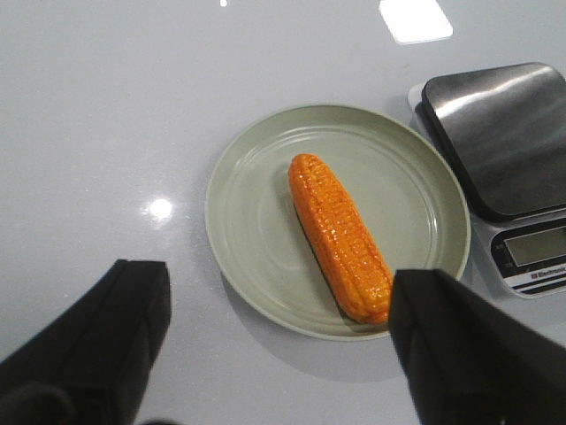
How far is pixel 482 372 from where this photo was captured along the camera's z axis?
77mm

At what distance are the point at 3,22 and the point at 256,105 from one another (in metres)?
0.281

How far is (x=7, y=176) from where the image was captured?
0.357 metres

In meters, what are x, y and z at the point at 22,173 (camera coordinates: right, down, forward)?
(-0.214, -0.015, 0.359)

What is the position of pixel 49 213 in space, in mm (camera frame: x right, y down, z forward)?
(-184, 16, 343)

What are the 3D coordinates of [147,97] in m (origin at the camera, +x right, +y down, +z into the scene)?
(-0.127, -0.089, 0.407)

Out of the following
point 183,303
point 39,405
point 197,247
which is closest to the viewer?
point 39,405

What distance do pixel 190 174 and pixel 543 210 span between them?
0.277 m

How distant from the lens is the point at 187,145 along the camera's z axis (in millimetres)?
381

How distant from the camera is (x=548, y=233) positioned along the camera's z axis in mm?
328

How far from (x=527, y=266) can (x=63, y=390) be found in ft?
1.062

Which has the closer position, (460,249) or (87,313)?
(87,313)

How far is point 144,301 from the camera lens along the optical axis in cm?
9.2

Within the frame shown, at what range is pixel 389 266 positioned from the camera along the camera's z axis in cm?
32.6

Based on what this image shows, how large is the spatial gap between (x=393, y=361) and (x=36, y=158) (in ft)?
1.066

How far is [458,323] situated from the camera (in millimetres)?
88

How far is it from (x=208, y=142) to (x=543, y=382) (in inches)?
13.50

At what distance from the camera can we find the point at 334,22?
475 mm

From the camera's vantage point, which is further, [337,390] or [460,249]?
[460,249]

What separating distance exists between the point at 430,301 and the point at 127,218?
29.3cm

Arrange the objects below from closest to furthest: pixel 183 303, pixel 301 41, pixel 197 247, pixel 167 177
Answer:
pixel 183 303
pixel 197 247
pixel 167 177
pixel 301 41

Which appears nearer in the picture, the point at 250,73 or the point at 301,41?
the point at 250,73

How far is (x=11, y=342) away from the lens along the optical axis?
294mm
